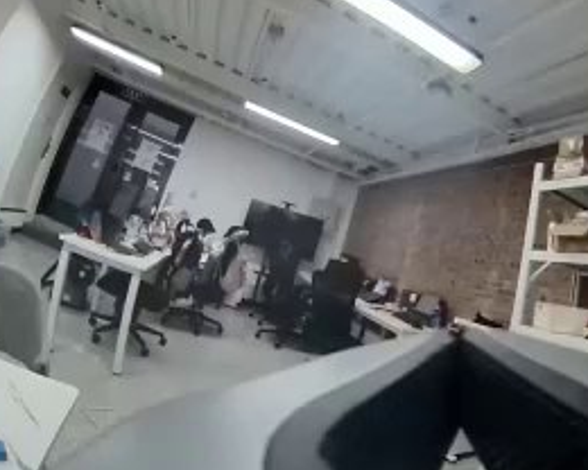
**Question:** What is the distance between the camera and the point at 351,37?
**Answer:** The depth is 2.355 meters.

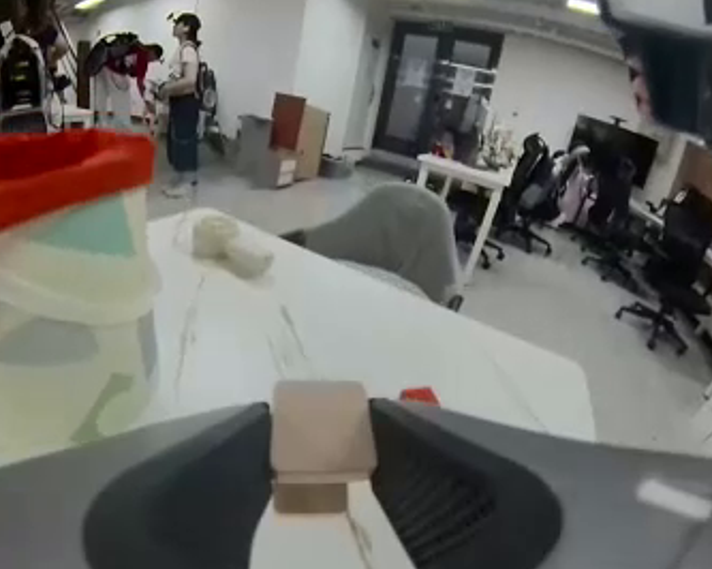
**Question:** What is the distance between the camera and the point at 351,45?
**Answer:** The depth is 3.799 meters.

